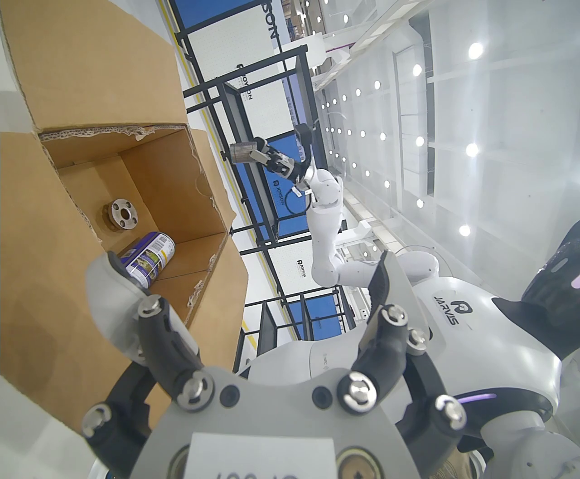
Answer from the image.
the can at [152, 257] depth estimate:
36 cm
distance camera to the spot at pixel [350, 100]:
590 cm
the flange at [121, 214] z distance from camera:
38 cm
the spot at pixel [221, 131] depth value:
295 cm
depth reading for the spot at pixel [397, 224]:
570 cm
more distant: the spot at pixel [50, 305] or the spot at pixel [207, 108]:
the spot at pixel [207, 108]
line length the can at [152, 257] to the flange at [121, 214]:
10 cm
